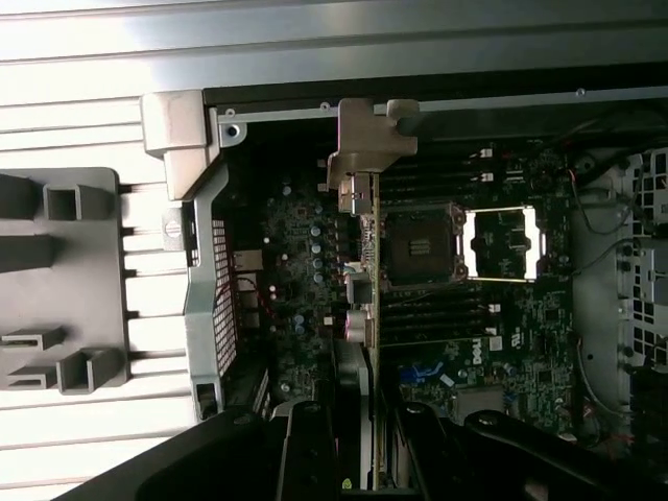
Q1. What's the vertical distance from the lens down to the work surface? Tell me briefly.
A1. The camera is 386 mm above the work surface.

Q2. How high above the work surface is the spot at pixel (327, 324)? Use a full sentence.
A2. Measured up from the work surface, the spot at pixel (327, 324) is at 28 mm.

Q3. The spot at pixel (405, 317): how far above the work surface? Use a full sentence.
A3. Relative to the work surface, the height of the spot at pixel (405, 317) is 18 mm.

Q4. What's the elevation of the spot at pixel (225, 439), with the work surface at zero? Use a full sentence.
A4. The spot at pixel (225, 439) is 299 mm above the work surface.

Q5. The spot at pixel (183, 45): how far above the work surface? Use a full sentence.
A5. The spot at pixel (183, 45) is 0 mm above the work surface.

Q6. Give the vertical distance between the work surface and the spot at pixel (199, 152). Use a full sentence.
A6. Measured up from the work surface, the spot at pixel (199, 152) is at 164 mm.

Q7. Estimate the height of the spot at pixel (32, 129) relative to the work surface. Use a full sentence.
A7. The spot at pixel (32, 129) is 0 mm above the work surface.

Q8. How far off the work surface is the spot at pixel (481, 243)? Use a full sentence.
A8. Relative to the work surface, the height of the spot at pixel (481, 243) is 17 mm.

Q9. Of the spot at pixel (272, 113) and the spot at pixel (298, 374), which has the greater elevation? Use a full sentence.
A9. Of the spot at pixel (272, 113) and the spot at pixel (298, 374), the spot at pixel (272, 113) is higher.

